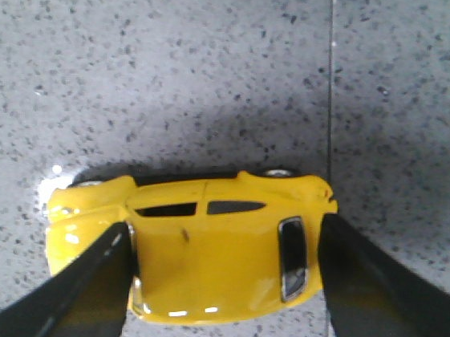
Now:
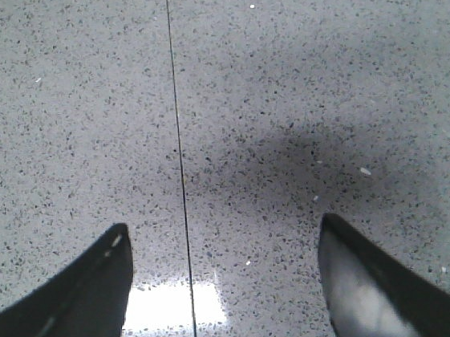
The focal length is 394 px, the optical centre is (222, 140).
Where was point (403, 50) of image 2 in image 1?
out of view
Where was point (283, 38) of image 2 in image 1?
out of view
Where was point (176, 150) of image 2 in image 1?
[323, 69]
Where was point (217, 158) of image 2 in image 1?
[401, 90]
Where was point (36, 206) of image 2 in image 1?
[70, 152]
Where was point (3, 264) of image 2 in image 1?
[19, 242]
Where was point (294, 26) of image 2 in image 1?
out of view
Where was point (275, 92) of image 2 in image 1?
out of view
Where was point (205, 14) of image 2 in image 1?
out of view
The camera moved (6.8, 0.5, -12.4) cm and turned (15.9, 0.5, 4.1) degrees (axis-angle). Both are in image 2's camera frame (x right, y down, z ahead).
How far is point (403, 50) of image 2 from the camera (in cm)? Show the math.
Same point in image 1: out of view, so can't triangulate
Depth ≈ 28.1 cm
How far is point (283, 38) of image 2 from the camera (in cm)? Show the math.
Same point in image 1: out of view, so can't triangulate
Depth ≈ 28.4 cm
